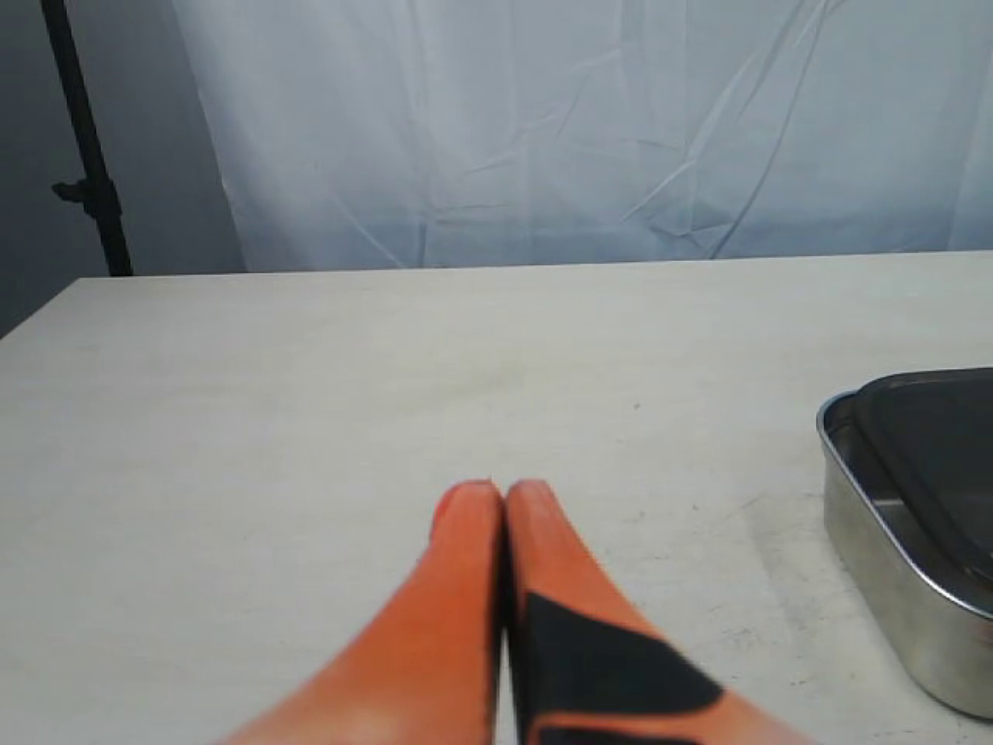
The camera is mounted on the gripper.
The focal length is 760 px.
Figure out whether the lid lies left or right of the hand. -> Easy: right.
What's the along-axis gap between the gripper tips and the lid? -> Approximately 9 inches.
